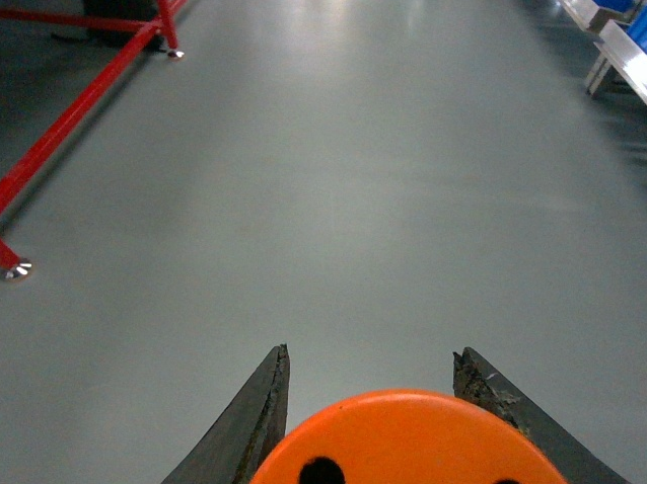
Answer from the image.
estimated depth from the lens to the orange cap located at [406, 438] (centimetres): 6
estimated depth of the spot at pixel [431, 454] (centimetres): 6
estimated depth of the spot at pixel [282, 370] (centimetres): 10
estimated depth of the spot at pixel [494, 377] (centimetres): 9
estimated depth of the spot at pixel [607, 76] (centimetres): 205
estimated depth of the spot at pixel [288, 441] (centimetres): 6
